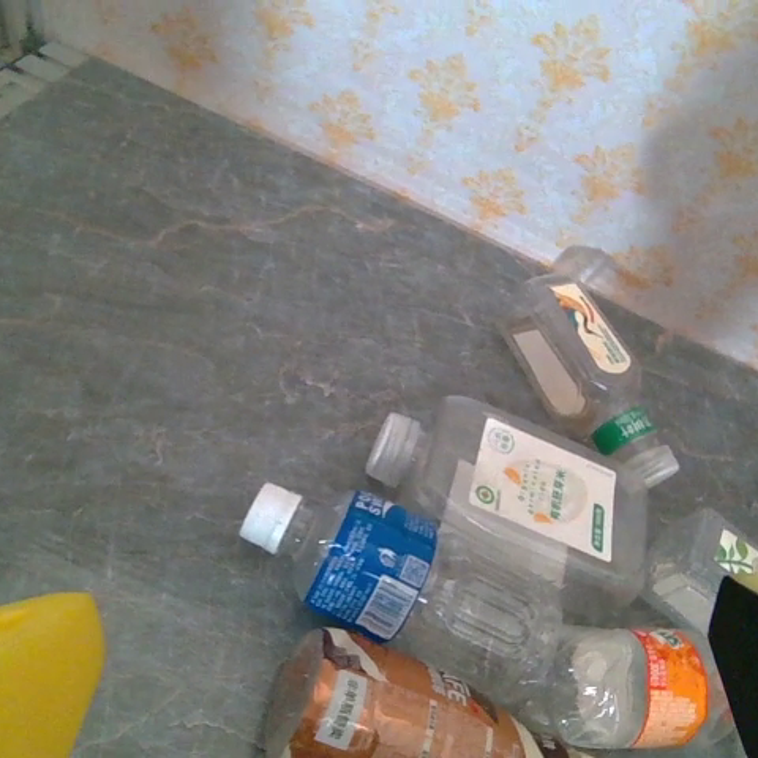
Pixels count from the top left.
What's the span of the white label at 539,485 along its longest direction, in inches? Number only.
3.4
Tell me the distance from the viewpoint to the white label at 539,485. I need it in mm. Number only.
353
